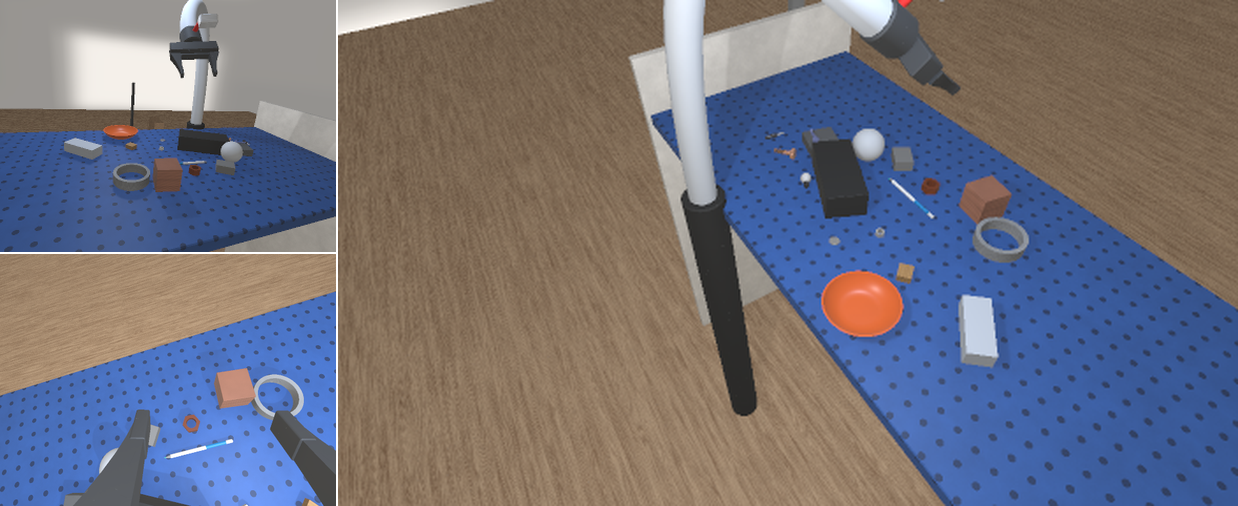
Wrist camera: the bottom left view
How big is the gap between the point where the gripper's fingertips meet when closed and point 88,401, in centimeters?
39.2

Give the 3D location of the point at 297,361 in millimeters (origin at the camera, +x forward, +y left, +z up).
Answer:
(410, -293, 43)

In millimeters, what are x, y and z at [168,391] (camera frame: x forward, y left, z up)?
(424, -1, -27)

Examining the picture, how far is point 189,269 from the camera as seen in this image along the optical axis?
76.21 inches

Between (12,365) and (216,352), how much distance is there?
208.5cm

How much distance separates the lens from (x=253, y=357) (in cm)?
42.8

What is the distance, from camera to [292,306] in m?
0.469

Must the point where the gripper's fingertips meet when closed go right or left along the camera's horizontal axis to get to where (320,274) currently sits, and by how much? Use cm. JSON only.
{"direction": "right", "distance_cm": 138.6}

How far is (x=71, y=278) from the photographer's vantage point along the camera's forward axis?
2156 millimetres

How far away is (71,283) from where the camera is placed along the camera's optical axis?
2124mm

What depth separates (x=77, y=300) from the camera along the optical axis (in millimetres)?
1992

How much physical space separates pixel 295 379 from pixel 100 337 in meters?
1.686

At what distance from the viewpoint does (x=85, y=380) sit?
46.7 centimetres

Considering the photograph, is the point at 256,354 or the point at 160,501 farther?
the point at 256,354

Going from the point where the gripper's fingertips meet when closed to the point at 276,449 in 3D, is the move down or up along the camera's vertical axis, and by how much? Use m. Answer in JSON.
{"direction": "down", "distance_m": 0.108}

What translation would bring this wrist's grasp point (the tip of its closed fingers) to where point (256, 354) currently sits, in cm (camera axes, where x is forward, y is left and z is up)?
(30.9, -18.3, 8.7)

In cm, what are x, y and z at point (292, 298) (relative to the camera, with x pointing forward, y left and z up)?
(161.0, -111.7, 73.0)

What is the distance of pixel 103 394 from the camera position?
1.456ft

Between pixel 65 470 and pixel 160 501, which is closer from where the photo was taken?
pixel 160 501

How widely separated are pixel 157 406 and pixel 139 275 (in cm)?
203.0

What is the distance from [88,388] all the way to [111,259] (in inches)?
92.26

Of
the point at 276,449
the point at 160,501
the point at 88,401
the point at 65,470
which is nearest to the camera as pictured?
the point at 160,501

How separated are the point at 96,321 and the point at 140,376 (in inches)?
64.31

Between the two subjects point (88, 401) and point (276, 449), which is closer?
point (276, 449)

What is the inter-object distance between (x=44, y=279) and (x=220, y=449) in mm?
2840

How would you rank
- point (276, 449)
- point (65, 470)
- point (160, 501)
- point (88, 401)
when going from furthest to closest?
point (88, 401), point (65, 470), point (276, 449), point (160, 501)

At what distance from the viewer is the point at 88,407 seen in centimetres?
43.6
